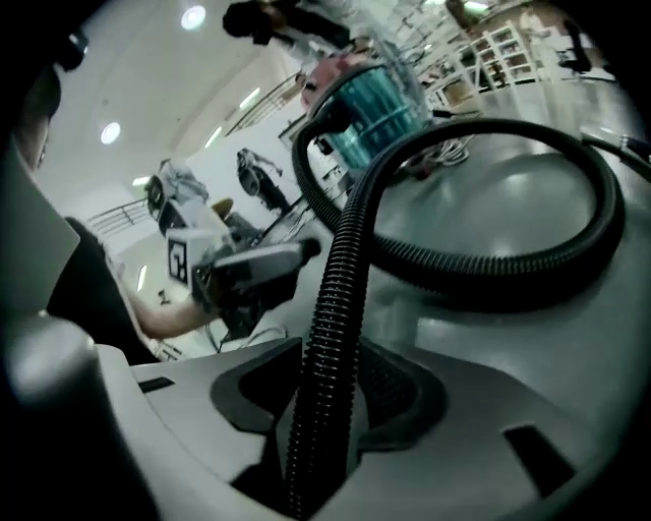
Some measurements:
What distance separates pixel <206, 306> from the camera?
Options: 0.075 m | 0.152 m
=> 0.152 m
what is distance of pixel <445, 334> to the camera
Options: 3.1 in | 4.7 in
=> 4.7 in
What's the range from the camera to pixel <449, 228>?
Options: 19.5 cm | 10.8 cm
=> 19.5 cm
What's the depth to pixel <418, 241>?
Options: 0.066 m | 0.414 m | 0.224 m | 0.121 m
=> 0.224 m
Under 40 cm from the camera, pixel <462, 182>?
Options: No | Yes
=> Yes
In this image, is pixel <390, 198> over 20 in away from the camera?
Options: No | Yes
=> No
